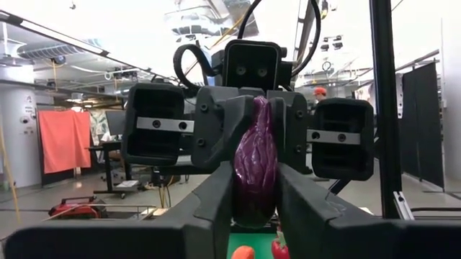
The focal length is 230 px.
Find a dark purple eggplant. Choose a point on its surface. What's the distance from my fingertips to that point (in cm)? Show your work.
Where the fingertips would meet: at (254, 172), depth ≈ 11.0 cm
Dark purple eggplant: at (253, 173), depth ≈ 9.3 cm
Ahead = object depth - fingertip depth = 9.3 - 11.0 = -1.7 cm
Right of the fingertips ≈ -0.2 cm
Down from the fingertips ≈ -0.3 cm
Total distance = √(ahead² + right² + down²) = √((-1.7)² + (-0.2)² + (-0.3)²) = 1.7 cm
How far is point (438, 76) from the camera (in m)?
3.256
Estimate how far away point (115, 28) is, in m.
3.503
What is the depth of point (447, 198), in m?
2.779
